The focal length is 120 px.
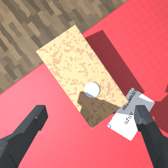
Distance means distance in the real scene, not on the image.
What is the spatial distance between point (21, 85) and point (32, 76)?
0.082 feet

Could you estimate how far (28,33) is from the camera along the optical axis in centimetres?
88.9

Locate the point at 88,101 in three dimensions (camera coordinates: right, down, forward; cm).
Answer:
(0.7, 2.3, 16.6)

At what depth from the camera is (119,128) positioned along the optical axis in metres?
0.226

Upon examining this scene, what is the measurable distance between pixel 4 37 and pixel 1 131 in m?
0.856

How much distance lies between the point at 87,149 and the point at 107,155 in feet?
0.126

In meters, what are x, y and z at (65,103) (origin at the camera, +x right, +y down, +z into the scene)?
(-0.033, 0.036, 0.232)

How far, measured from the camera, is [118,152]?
22.8cm

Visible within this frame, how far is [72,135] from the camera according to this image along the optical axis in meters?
0.232

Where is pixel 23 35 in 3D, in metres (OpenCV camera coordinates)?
(-0.403, -0.328, 0.892)

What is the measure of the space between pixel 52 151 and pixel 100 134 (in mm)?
93

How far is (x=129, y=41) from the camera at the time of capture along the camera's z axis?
0.223 m

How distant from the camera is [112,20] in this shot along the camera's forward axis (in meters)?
0.224

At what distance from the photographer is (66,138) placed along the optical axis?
0.764ft

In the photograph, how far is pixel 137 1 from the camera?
22.1 cm

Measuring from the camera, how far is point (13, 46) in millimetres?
896
